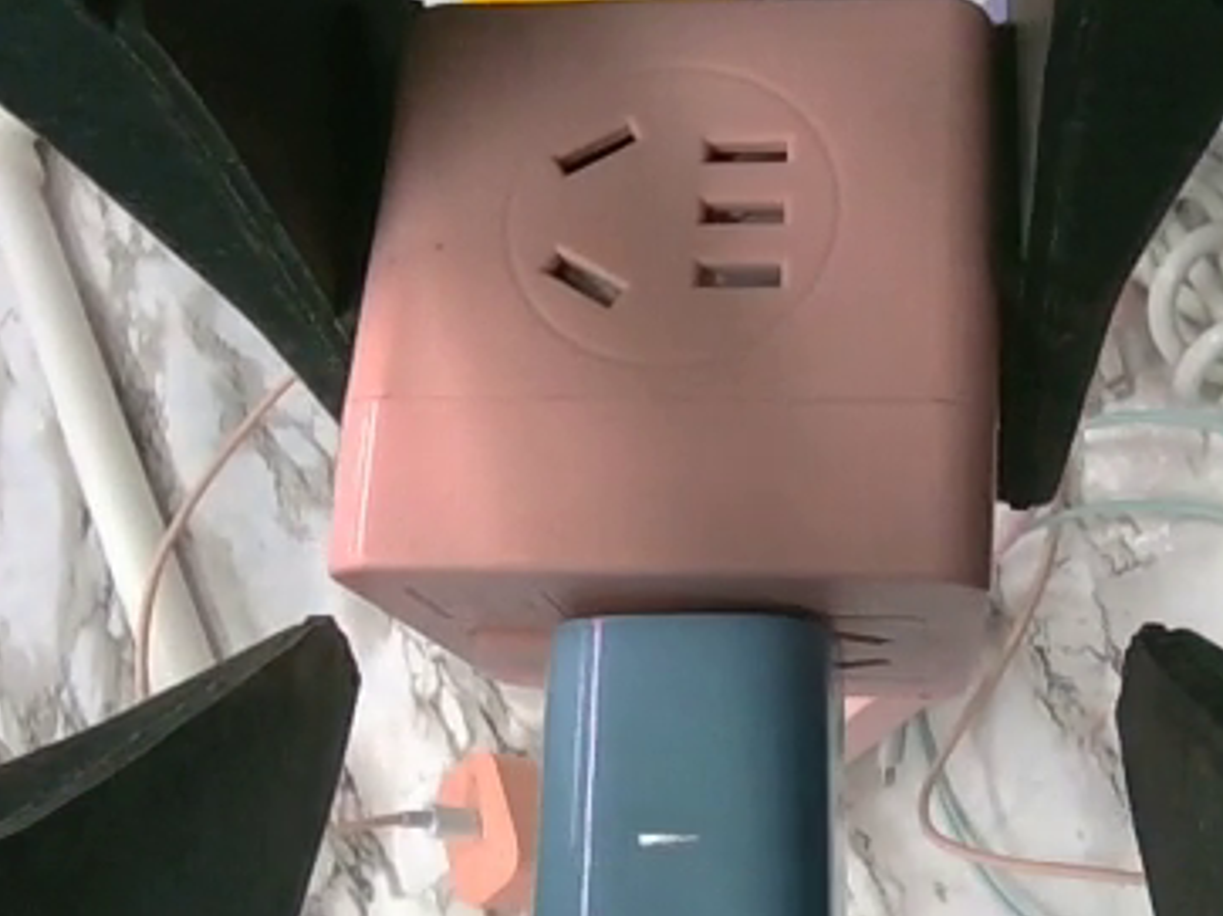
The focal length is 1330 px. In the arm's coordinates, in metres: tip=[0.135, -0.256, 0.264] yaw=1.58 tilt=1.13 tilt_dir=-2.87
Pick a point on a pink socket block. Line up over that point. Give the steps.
Pink socket block: at (677, 363)
Spot straight below the gripper: (739, 666)
Offset right in the picture: about 0.015 m, ignoring height (the point only appears left of the landing spot because of the viewpoint)
Offset up in the picture: about 0.024 m
Picture right, in the arm's axes = (cos(yaw), sin(yaw)) = (cos(1.58), sin(1.58)) = (-0.009, 1.000)
Picture up, in the arm's axes = (-sin(yaw), cos(yaw)) = (-1.000, -0.009)
Move = offset right * picture right + offset up * picture up = 0.015 * (-0.009, 1.000) + 0.024 * (-1.000, -0.009) = (-0.024, 0.015) m
Target = tip + move = (0.135, -0.256) + (-0.024, 0.015) = (0.111, -0.241) m
Distance to move = sqrt((-0.024)^2 + 0.015^2) = 0.028 m
Already lined up (within 0.02 m)? 0.028 >= 0.02, so no
